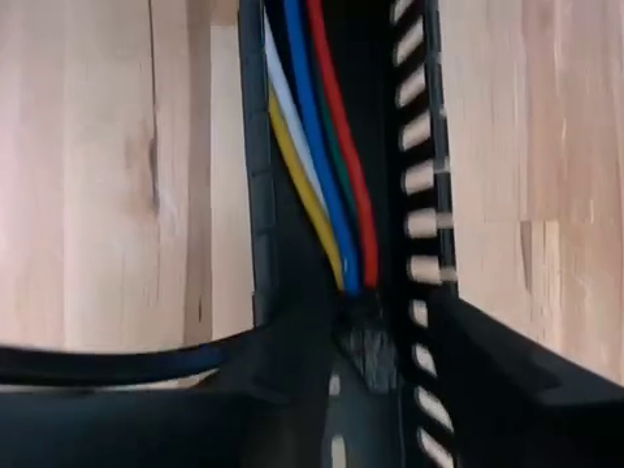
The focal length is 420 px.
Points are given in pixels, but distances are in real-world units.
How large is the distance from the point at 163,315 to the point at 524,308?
132 mm

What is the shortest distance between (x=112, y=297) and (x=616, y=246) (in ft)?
0.63

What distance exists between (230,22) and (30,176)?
0.08 metres

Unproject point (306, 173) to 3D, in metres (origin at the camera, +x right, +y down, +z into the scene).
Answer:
(-0.002, -0.019, 0.132)

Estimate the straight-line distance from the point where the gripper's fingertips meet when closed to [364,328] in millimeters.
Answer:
24

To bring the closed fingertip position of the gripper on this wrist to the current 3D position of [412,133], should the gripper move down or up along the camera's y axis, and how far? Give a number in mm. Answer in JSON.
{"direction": "up", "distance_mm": 51}

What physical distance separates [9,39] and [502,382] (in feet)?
0.54

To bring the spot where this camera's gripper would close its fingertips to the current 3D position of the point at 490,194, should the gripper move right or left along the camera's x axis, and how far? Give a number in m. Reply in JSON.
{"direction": "right", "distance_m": 0.050}

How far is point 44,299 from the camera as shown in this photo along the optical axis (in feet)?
0.44

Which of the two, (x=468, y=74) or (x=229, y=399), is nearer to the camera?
(x=229, y=399)

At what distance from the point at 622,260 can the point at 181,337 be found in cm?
17.6

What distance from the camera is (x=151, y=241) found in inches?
5.51

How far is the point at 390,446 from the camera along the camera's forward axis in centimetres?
13.4

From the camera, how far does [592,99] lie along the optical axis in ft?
0.55

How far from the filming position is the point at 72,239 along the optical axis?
0.449 ft

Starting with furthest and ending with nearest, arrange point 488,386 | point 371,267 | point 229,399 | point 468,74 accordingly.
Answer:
point 468,74, point 371,267, point 488,386, point 229,399

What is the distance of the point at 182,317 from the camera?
0.460 ft

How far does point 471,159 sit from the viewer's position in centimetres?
15.7

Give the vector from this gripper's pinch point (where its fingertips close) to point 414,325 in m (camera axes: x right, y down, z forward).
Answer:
(0.011, 0.007, 0.017)

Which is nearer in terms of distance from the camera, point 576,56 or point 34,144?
point 34,144

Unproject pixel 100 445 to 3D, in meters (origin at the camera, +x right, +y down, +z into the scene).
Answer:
(-0.018, 0.018, 0.037)

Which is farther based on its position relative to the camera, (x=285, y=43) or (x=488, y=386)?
(x=285, y=43)

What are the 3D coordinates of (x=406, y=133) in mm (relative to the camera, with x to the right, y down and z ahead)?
(30, -32, 130)

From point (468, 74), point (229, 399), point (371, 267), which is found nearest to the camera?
point (229, 399)

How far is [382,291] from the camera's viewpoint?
0.436 ft

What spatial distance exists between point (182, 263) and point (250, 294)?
0.079 feet

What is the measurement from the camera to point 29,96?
0.448 ft
